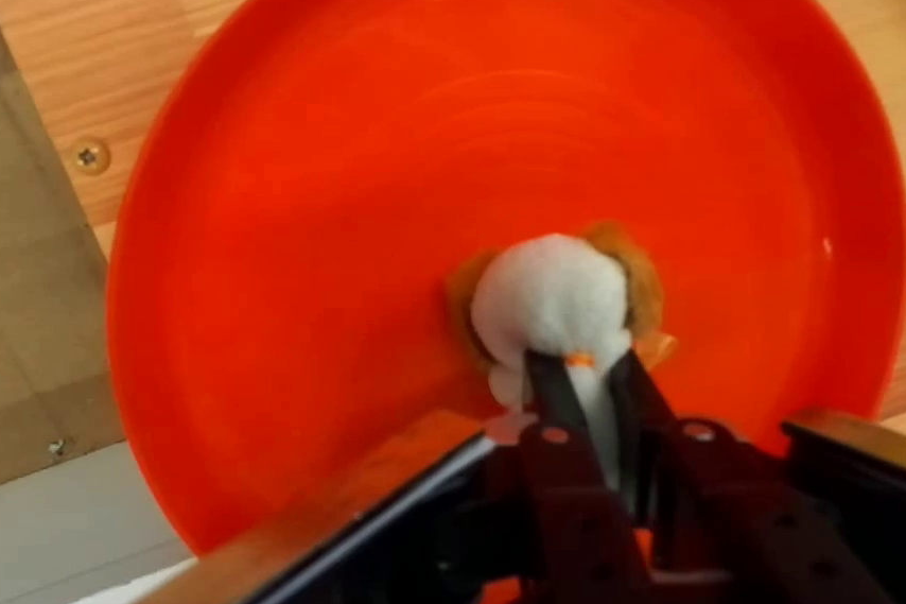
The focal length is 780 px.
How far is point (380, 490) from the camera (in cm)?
10.8
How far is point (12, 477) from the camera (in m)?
0.31
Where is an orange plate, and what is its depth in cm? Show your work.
Location: (466, 91)
Edges: (112, 273), (888, 132)
Span in pixels = sqrt((888 - 112)**2 + (273 - 132)**2) = 789 px
Physical span ~ 17.6 cm
Distance from the camera = focal length * physical span / span in pixels = 780 * 17.6 / 789 = 17.4 cm
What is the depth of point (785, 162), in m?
0.19
